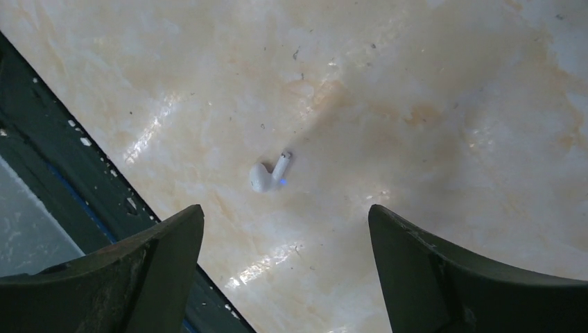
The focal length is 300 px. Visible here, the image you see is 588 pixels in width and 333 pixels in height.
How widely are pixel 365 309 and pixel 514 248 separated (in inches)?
3.89

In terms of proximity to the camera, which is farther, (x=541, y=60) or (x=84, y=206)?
(x=84, y=206)

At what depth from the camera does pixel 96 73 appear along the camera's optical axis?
0.713 ft

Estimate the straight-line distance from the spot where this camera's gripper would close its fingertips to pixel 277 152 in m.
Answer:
0.048

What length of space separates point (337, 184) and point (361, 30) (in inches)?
3.29

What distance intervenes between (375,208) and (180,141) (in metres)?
0.143

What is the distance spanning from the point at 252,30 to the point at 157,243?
0.401 ft

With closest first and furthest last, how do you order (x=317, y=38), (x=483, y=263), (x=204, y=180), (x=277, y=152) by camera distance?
(x=483, y=263) → (x=317, y=38) → (x=277, y=152) → (x=204, y=180)

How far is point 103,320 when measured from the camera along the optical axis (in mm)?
68

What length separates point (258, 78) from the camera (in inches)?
6.76

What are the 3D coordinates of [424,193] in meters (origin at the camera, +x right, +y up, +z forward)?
(0.070, -0.013, 0.160)

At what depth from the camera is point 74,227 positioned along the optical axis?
11.53 inches

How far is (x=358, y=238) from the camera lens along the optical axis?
0.186 m

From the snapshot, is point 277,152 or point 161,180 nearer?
point 277,152

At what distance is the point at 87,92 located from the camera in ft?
0.747

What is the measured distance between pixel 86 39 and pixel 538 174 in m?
0.286

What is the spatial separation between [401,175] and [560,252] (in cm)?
8.4

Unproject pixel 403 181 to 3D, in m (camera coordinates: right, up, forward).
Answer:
(0.059, -0.007, 0.163)

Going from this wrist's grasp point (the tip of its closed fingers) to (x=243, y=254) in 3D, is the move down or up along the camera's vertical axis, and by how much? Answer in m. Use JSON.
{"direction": "down", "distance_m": 0.045}

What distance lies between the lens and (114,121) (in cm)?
22.8

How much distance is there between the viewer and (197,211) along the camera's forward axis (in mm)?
137

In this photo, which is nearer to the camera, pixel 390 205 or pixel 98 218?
pixel 390 205

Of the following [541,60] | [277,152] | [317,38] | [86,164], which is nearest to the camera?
[541,60]

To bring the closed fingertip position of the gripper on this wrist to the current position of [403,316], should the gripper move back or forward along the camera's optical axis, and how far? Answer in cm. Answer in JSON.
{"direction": "back", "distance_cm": 4.5}

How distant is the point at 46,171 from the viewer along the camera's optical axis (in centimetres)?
27.8

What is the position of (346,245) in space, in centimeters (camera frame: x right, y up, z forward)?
(3.3, -4.9, 19.1)

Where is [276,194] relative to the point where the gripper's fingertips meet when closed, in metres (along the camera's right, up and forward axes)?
(-0.008, 0.003, 0.048)
